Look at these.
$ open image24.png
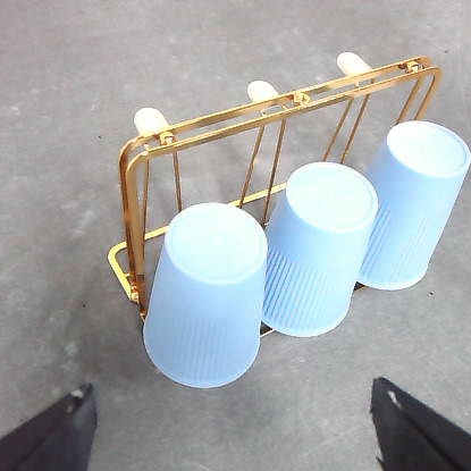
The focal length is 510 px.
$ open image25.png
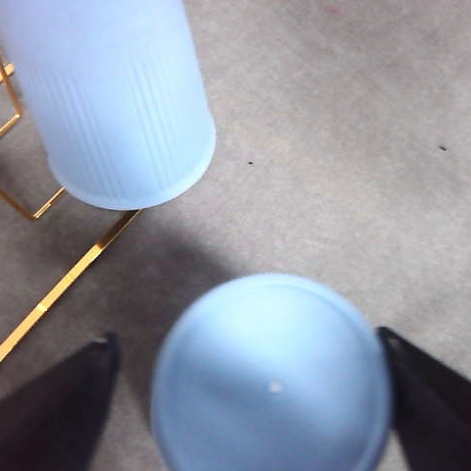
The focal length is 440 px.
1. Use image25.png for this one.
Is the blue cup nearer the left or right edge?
left
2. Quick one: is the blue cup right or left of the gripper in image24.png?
right
